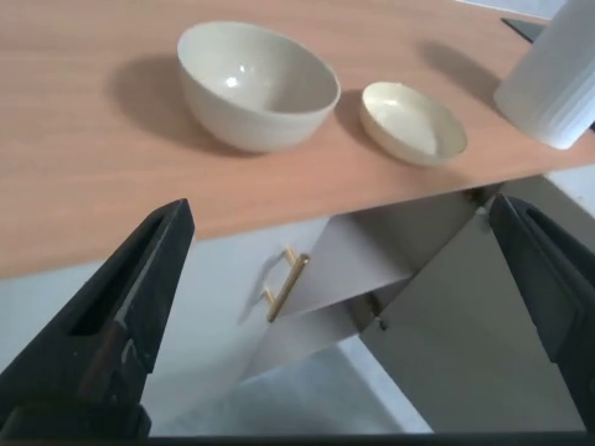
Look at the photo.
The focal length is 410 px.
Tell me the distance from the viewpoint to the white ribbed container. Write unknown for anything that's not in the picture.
53.0 centimeters.
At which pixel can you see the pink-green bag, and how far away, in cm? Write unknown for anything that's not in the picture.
unknown
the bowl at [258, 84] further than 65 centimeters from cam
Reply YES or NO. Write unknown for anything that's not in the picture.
NO.
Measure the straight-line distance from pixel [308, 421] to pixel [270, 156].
83.9 centimeters.
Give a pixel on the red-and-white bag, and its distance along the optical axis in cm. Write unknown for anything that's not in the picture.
unknown
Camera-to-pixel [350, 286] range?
77.3 centimeters.
